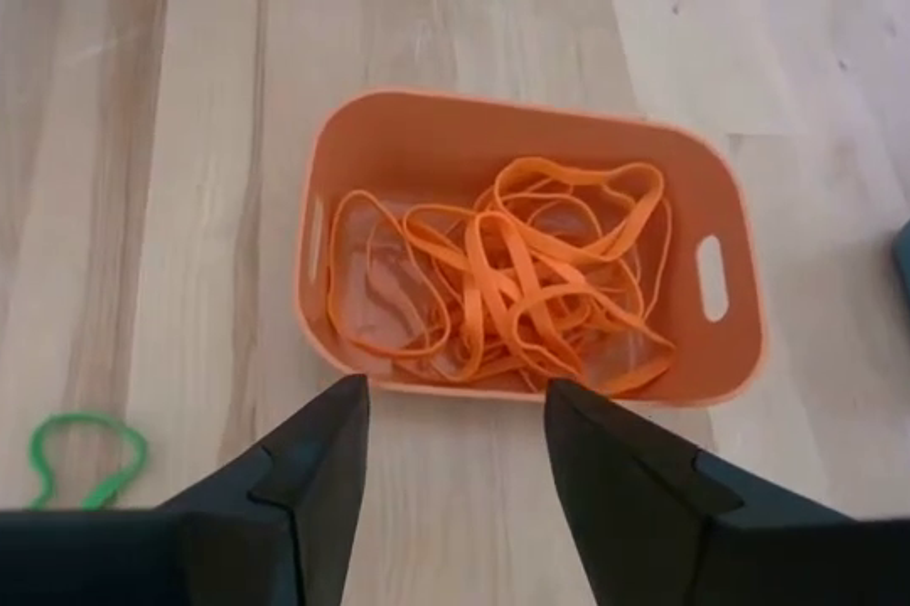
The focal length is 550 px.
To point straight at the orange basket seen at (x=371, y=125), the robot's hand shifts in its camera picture up.
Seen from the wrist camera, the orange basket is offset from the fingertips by 0.024 m left.
